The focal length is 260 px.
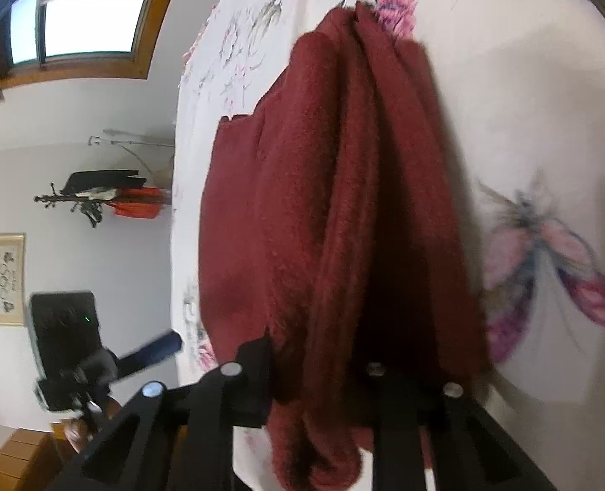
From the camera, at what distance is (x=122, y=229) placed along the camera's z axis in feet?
6.734

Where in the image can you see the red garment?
(344,193)

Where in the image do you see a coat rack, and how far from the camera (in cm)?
(104, 197), 171.9 cm

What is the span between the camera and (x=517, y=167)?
71 mm

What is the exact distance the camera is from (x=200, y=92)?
0.736 metres

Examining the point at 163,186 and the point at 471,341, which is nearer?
the point at 471,341

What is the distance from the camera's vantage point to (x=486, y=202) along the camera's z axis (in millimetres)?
85

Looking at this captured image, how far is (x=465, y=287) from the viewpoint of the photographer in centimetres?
8.7

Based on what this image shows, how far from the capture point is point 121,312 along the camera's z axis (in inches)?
77.64

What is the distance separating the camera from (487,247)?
0.085 metres

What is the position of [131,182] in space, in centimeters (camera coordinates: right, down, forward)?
(-146.2, -55.6, 181.4)

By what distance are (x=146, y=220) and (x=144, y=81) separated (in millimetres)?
1349

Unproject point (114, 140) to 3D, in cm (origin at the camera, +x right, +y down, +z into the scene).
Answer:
(-198.5, -114.9, 203.7)

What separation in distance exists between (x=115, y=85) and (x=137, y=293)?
1.952m

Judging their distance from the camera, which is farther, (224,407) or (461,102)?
(461,102)

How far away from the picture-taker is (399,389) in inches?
2.61

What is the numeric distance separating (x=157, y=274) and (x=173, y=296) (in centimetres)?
161.6

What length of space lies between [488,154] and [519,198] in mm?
23

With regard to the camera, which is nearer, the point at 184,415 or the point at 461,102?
the point at 184,415
